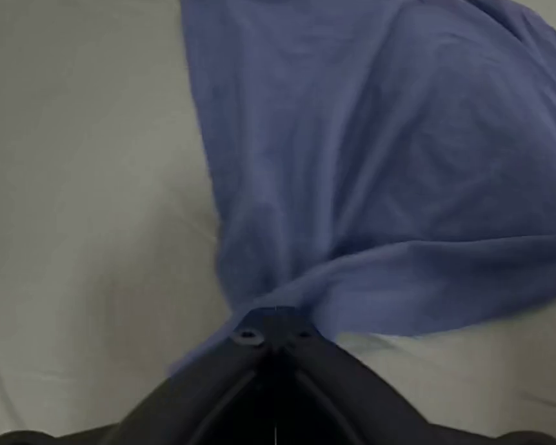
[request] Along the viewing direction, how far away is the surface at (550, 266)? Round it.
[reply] Around 10 inches
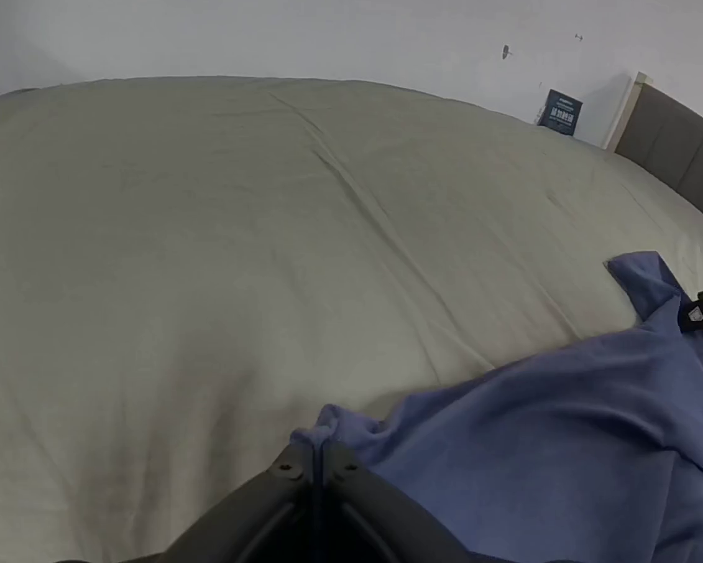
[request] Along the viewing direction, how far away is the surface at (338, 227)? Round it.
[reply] Around 12 inches
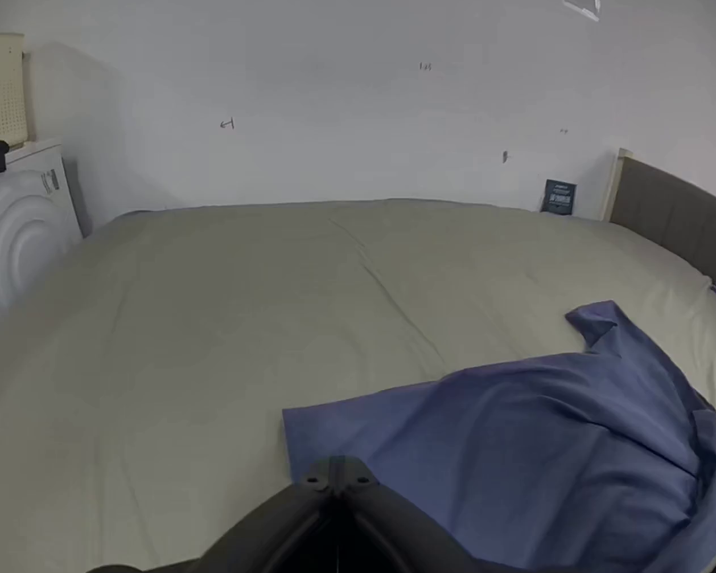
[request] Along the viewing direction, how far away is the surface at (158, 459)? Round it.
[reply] Around 9 inches
